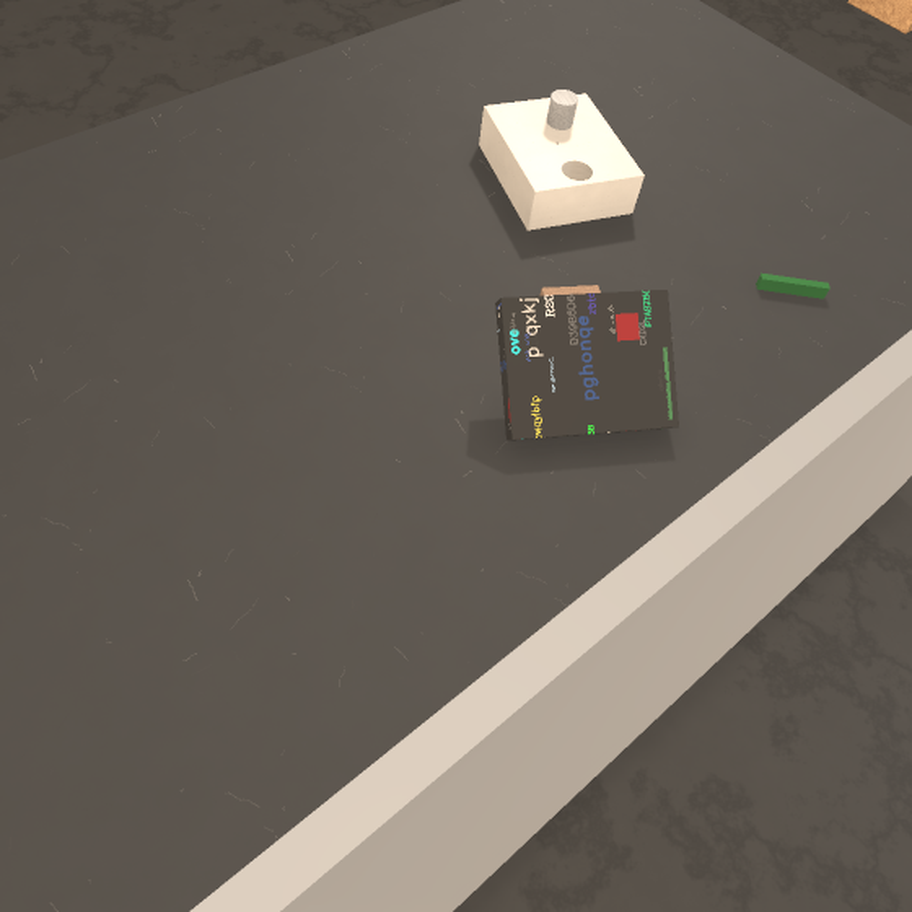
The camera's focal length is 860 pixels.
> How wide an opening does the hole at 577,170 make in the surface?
~4.0 centimeters.
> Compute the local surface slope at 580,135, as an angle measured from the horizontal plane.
~0 degrees.
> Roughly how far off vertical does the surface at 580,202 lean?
~0 degrees.
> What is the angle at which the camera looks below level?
~54 degrees.
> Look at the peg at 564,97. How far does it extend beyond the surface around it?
~3.5 centimeters.
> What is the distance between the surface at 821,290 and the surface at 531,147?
~40.1 centimeters.
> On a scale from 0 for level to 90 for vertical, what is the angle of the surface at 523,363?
~34 degrees.
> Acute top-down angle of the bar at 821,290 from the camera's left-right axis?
~6 degrees.
